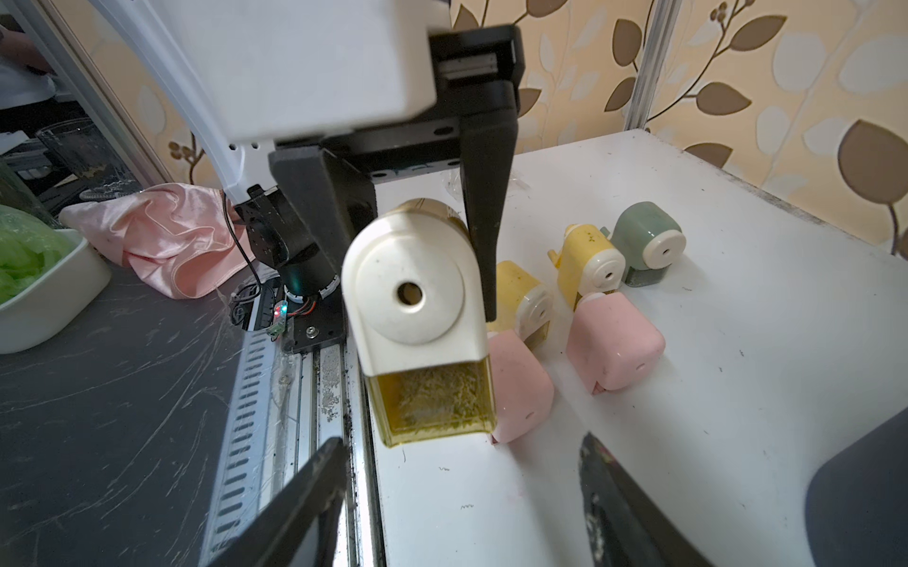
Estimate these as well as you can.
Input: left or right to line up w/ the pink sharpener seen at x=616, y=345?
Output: right
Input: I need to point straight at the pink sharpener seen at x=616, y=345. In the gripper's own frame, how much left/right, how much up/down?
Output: 5.0 inches to the right, 3.0 inches down
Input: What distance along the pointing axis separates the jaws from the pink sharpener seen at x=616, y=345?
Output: 6.0 inches
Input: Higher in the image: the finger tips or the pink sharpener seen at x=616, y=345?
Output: the pink sharpener seen at x=616, y=345
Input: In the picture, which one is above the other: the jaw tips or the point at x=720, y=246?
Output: the point at x=720, y=246
